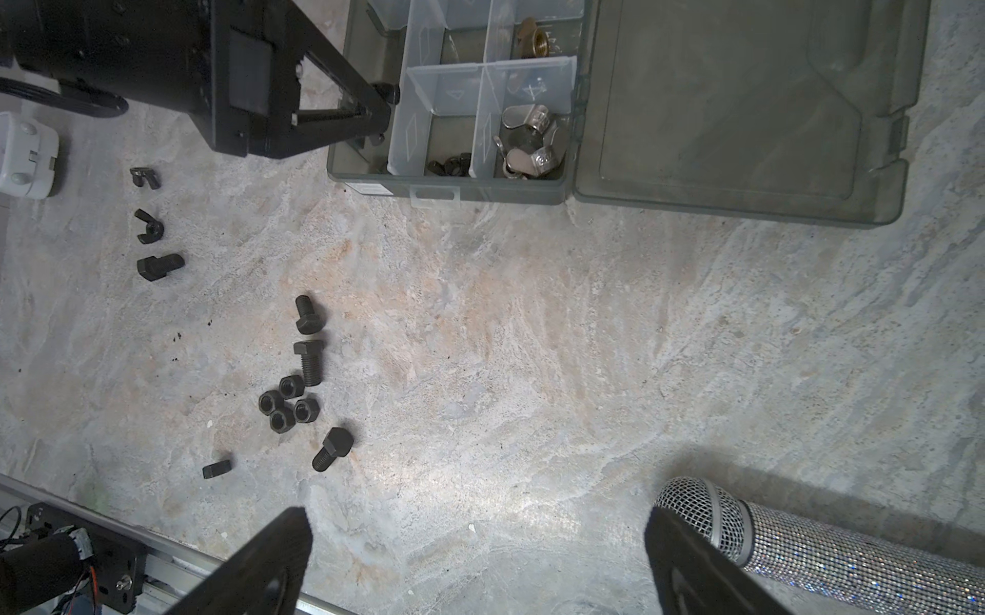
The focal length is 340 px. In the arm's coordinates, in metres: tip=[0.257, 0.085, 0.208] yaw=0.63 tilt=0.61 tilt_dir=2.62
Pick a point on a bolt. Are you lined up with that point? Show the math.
Bolt: pixel (336, 445)
Going straight down, the gripper lands at: (540, 415)
Error right in the image ≈ -0.180 m
Error up in the image ≈ -0.027 m
Image right, in the arm's axes = (cos(yaw), sin(yaw)) = (cos(0.63), sin(0.63)) = (0.808, 0.589)
Image up, in the arm's axes = (-sin(yaw), cos(yaw)) = (-0.589, 0.808)
Move = error right × image right + error up × image up = -0.180 × (0.808, 0.589) + (-0.027) × (-0.589, 0.808) = (-0.130, -0.128) m
Goal = tip + move = (0.257, 0.085) + (-0.130, -0.128) = (0.127, -0.043) m
Distance to move = √((-0.130)² + (-0.128)²) = 0.182 m
Lined up (within 0.02 m)? 0.182 ≥ 0.02, so no
